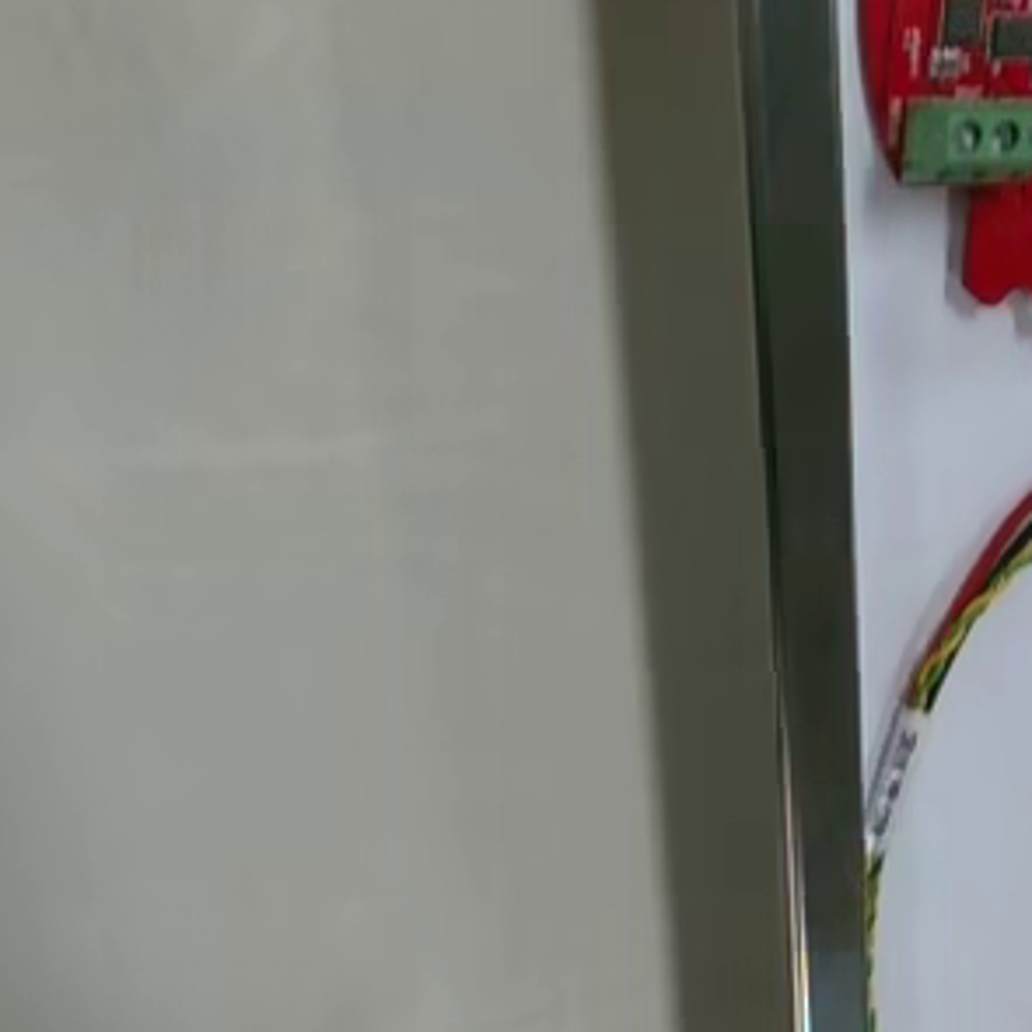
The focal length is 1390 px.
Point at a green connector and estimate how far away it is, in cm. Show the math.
Location: (935, 138)
Endpoints: (981, 99), (981, 180)
Size in the image = 180 - 99 = 81 px
True size ~ 1.0 cm
Distance from the camera = focal length * true size / size in the image = 1390 * 1.0 / 81 = 17.2 cm
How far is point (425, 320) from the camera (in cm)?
17.8
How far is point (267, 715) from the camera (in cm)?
18.8
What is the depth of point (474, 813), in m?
0.202
